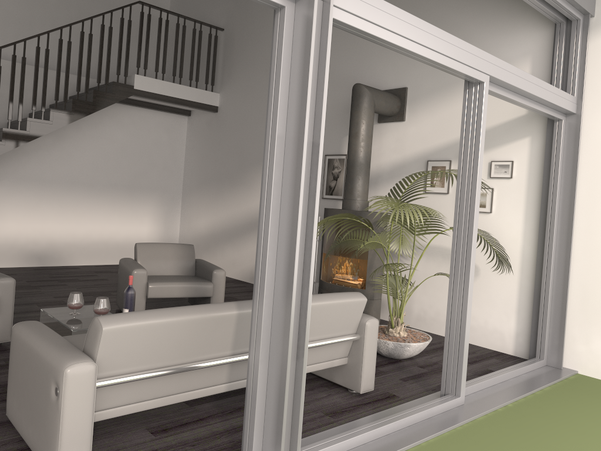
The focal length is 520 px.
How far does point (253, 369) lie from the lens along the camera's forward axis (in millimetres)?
2393

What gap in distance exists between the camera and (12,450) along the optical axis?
249 centimetres

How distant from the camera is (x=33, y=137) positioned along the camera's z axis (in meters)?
6.88

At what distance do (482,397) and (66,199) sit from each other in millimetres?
6853

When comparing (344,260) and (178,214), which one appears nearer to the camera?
(344,260)

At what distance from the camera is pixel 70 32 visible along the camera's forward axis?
281 inches

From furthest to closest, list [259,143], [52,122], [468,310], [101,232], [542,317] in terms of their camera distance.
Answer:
1. [101,232]
2. [259,143]
3. [52,122]
4. [542,317]
5. [468,310]

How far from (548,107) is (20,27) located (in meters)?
8.10

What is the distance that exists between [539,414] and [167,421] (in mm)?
2394

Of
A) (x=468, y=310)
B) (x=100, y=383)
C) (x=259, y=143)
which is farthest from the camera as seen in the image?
(x=259, y=143)

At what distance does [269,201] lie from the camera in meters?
2.37

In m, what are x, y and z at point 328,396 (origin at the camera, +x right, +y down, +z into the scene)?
(0.19, 1.28, 3.49)

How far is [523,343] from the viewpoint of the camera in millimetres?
4809

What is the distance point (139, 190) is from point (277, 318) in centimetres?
716

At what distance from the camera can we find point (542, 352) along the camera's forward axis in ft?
14.9

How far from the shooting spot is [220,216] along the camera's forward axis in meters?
8.57

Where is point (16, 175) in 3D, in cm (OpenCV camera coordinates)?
(-418, -44, 766)

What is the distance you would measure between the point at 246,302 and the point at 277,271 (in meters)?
0.57

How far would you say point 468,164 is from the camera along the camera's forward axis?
3487 mm

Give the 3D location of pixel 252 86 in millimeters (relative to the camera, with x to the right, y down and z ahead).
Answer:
(-744, -1847, 8095)

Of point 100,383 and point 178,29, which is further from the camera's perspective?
point 178,29

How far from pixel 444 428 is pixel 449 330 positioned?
0.67 meters
